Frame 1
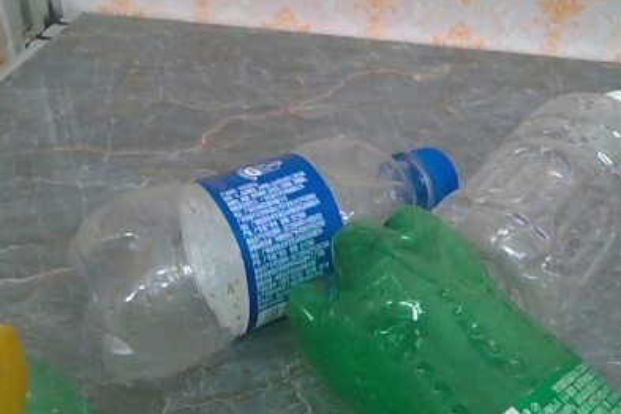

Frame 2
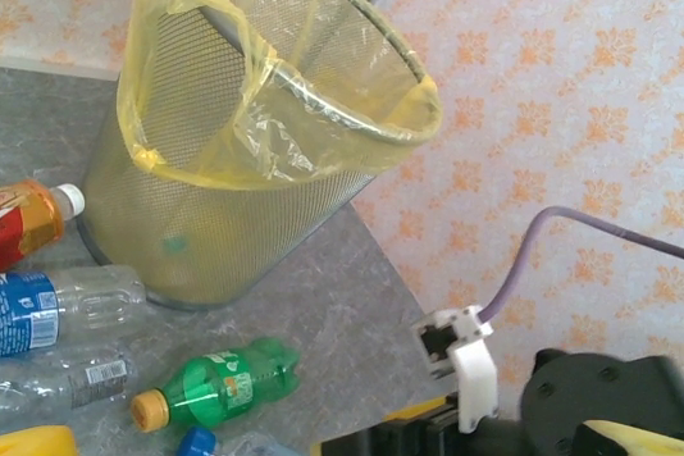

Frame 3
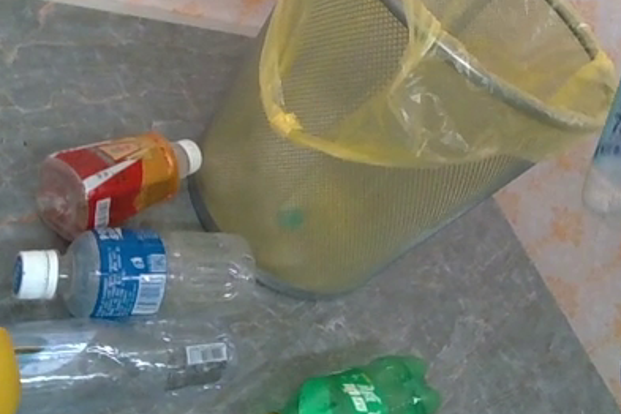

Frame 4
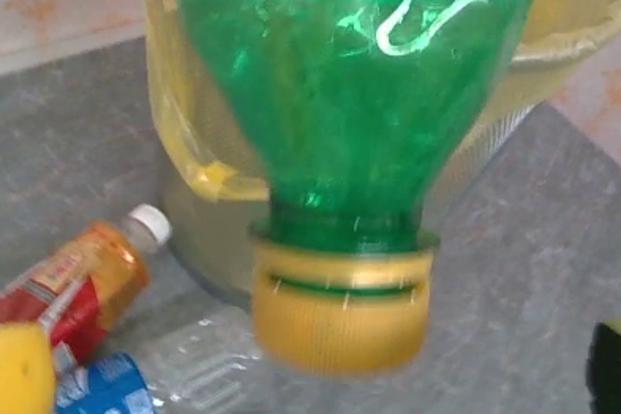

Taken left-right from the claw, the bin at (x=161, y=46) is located 77 millimetres left.
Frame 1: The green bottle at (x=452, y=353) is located 80 millimetres from the end effector's fingertips.
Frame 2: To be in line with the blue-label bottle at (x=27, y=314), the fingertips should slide 208 millimetres left.
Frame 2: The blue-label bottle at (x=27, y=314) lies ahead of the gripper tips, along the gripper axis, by 231 millimetres.
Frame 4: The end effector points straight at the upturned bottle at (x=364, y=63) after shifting 7 millimetres right and 40 millimetres up.
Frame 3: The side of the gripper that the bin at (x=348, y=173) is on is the right.
